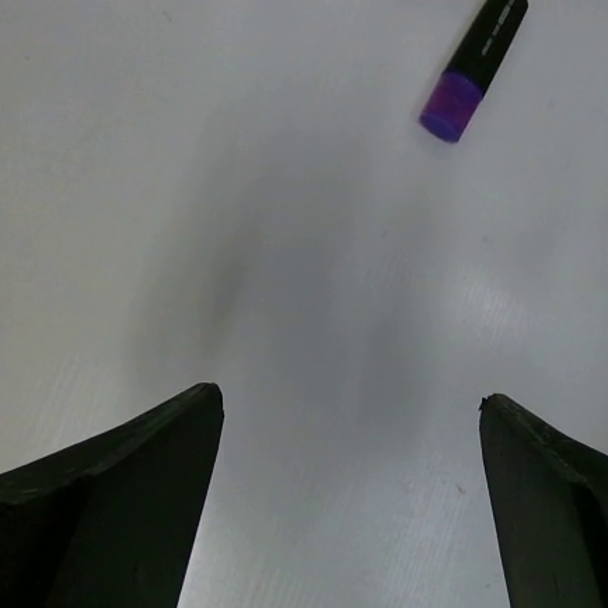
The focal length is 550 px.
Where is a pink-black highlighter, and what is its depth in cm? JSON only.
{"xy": [464, 83], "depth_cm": 30.9}
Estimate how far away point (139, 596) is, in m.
0.101
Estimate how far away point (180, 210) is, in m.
0.282
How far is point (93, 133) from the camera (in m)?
0.274
